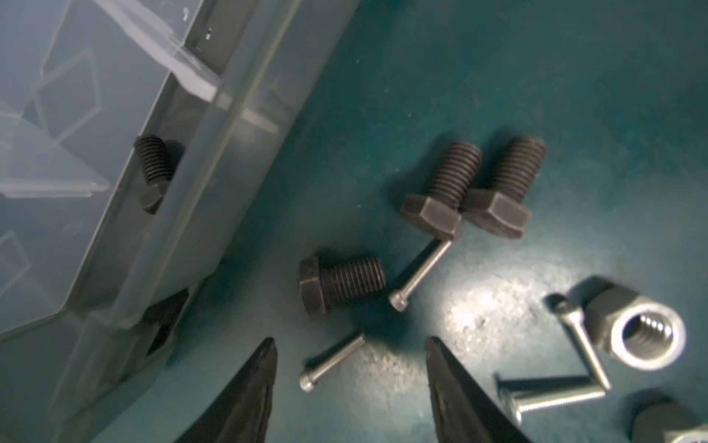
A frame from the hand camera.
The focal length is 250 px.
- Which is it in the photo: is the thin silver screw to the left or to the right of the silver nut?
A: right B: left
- B
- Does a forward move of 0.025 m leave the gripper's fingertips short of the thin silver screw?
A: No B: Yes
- A
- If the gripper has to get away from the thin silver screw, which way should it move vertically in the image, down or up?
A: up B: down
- A
